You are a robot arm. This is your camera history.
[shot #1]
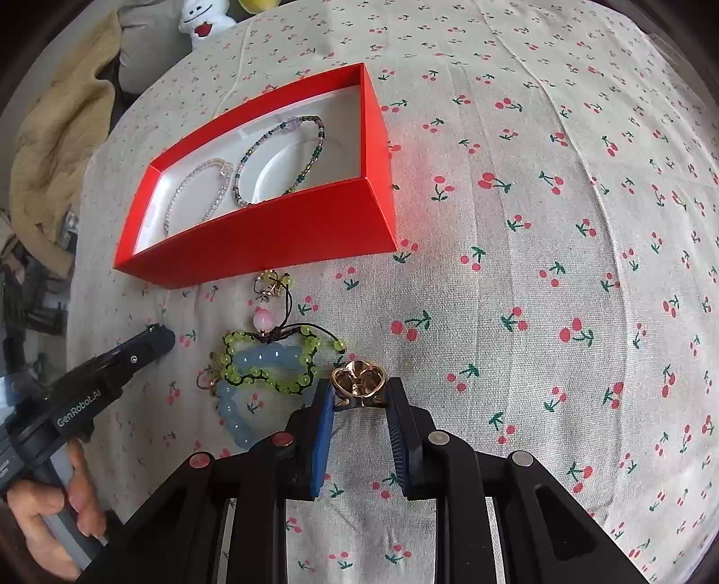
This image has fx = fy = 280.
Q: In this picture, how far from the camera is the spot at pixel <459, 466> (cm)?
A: The depth is 6 centimeters.
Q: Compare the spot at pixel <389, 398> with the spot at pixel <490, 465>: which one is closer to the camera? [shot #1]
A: The spot at pixel <490, 465> sits closer.
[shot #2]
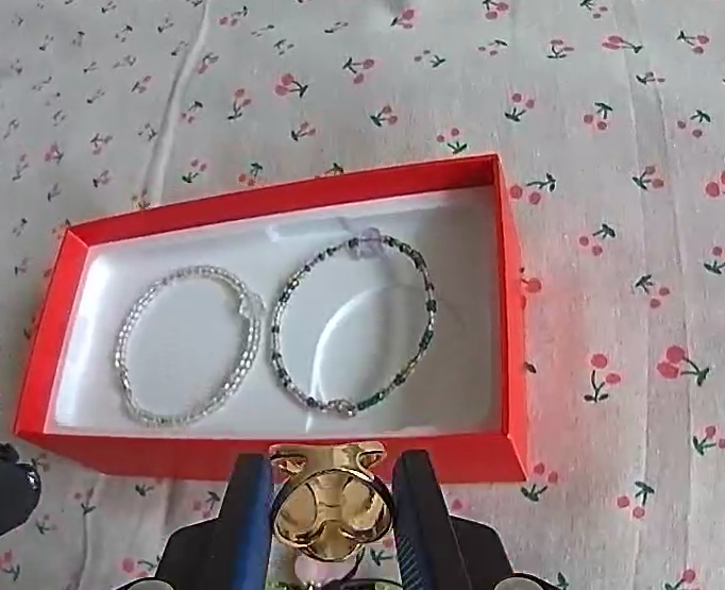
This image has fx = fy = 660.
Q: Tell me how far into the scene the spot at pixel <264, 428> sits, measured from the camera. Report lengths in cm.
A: Around 21 centimeters.
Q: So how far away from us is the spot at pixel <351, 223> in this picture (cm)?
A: Close to 23 centimeters.
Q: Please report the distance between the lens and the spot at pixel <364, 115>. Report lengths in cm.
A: That's 29 centimeters.
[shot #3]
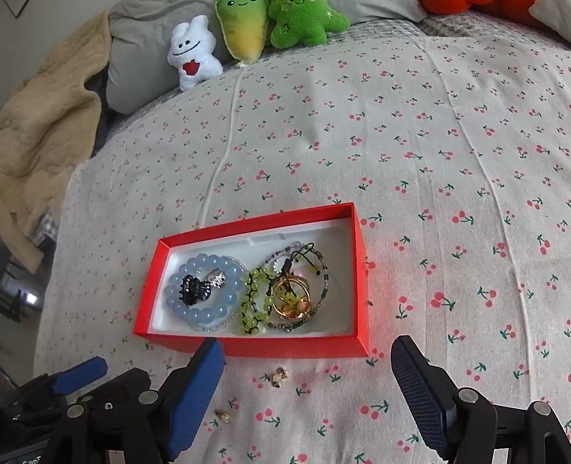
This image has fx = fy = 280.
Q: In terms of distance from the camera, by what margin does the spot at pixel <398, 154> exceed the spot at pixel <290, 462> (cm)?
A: The spot at pixel <398, 154> is 11 centimeters farther back.
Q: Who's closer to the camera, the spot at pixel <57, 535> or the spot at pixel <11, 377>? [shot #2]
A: The spot at pixel <57, 535> is closer to the camera.
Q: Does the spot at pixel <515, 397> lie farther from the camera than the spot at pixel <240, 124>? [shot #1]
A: nope
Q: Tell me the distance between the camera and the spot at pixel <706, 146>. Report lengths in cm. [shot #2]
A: Roughly 23 centimeters.
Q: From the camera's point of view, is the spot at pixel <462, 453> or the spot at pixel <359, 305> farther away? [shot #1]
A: The spot at pixel <359, 305>.
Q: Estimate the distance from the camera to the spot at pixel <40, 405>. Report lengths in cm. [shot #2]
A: Its depth is about 23 centimeters.
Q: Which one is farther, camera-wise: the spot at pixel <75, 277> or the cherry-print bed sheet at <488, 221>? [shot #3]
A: The more distant is the spot at pixel <75, 277>.
